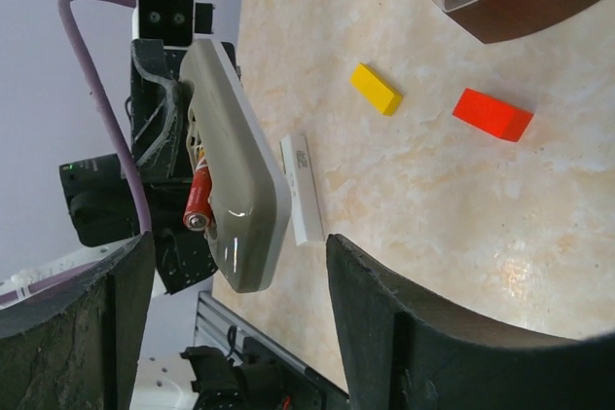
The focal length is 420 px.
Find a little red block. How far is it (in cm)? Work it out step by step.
Position in the image: (482, 110)
Endpoints: (486, 131), (498, 101)
Size in pixels = √((498 - 486)² + (131 - 101)²) = 32 px
Real size ≈ 2.5 cm
Depth = focal length · real size / size in pixels = 420 · 2.5 / 32 = 32.8 cm
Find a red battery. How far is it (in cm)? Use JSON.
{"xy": [198, 217], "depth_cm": 15.4}
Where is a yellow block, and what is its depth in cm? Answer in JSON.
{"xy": [379, 93], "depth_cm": 45.7}
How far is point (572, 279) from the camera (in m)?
0.29
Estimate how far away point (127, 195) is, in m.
0.34
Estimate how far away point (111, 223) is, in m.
0.35
